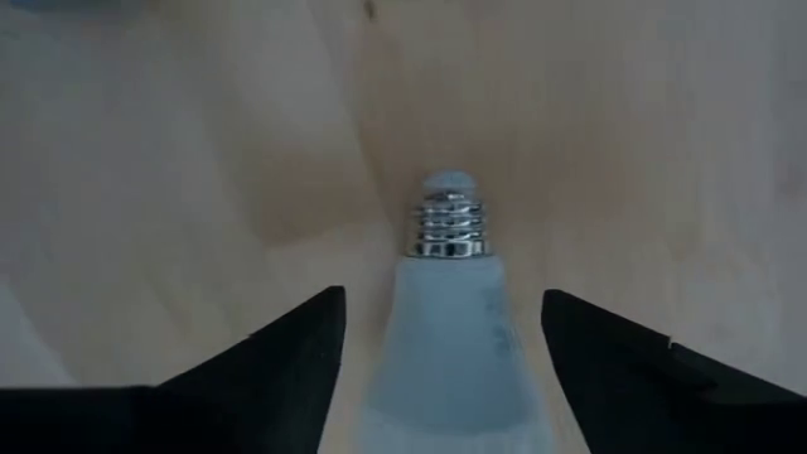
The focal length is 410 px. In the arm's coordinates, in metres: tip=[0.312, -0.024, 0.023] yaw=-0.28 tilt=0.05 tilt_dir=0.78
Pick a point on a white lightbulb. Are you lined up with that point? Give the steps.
White lightbulb: pixel (444, 353)
Where the gripper would land: (442, 288)
Gap right in the picture ~ -0.001 m
Gap up in the picture ~ -0.016 m
Picture right, in the arm's axes = (cos(yaw), sin(yaw)) = (cos(-0.28), sin(-0.28)) = (0.961, -0.276)
Picture up, in the arm's axes = (-sin(yaw), cos(yaw)) = (0.276, 0.961)
Move = gap right * picture right + gap up * picture up = -0.001 * (0.961, -0.276) + (-0.016) * (0.276, 0.961) = (-0.005, -0.015) m
Target = tip + move = (0.312, -0.024) + (-0.005, -0.015) = (0.307, -0.039) m
Distance to move = sqrt((-0.005)**2 + (-0.015)**2) = 0.016 m
Lined up (within 0.02 m)? 0.016 < 0.02, so yes
